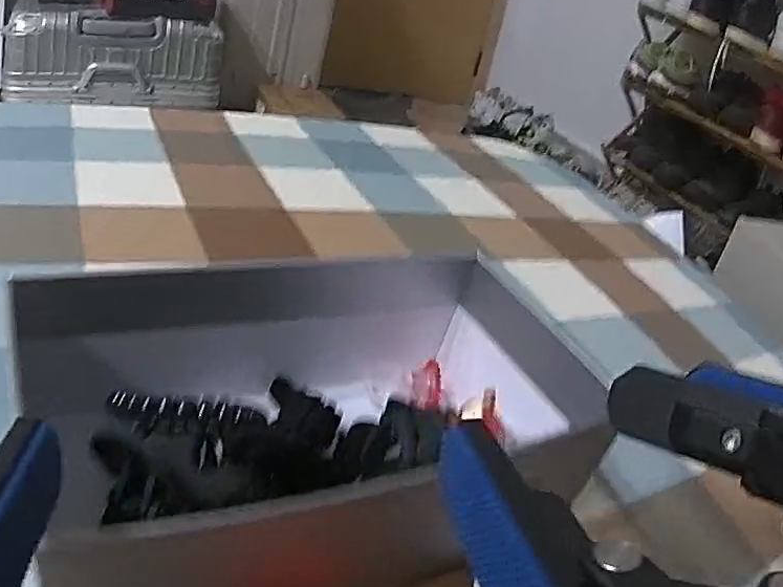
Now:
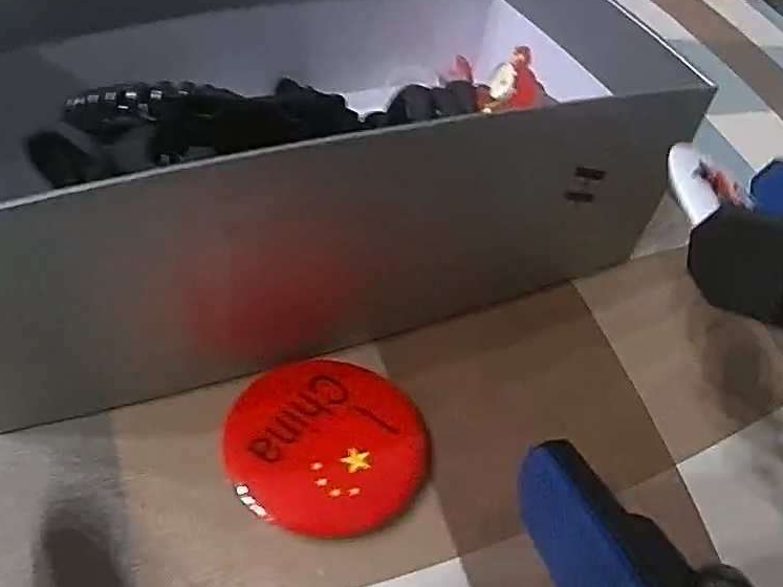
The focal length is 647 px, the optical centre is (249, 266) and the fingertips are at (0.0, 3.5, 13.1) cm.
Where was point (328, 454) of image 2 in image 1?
out of view
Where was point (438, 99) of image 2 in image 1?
[418, 422]
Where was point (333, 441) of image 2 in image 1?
out of view
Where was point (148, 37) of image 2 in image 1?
[175, 339]
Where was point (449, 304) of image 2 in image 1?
[413, 578]
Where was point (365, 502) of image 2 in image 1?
out of view
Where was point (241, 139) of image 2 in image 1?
[270, 481]
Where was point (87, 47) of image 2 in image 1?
[126, 343]
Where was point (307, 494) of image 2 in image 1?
out of view
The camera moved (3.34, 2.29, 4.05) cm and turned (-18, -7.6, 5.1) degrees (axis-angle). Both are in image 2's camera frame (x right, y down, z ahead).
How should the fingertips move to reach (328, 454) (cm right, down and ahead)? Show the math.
Match in image 1: out of view, so can't triangulate
Depth by eye ≈ 12.7 cm
Right of the camera = (x - centre x) * depth / focal length = (328 - 249) * 12.7 / 647 = 1.6 cm
Down from the camera = (y - centre y) * depth / focal length = (454 - 266) * 12.7 / 647 = 3.7 cm
Offset = (right, down, depth) - fingertips = (1.6, 3.7, 12.7) - (0.0, 3.5, 13.1) = (1.6, 0.2, -0.4) cm
Between the fingers? yes
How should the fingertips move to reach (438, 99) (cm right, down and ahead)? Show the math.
Match in image 1: (418, 422)
Lens distortion: too large to triangulate
Depth by eye ≈ 14.7 cm
Right of the camera ≈ 4.5 cm
Down from the camera ≈ -4.0 cm
Offset = (right, down, depth) - fingertips = (4.5, -4.0, 14.7) - (0.0, 3.5, 13.1) = (4.5, -7.5, 1.6) cm
Between the fingers? no
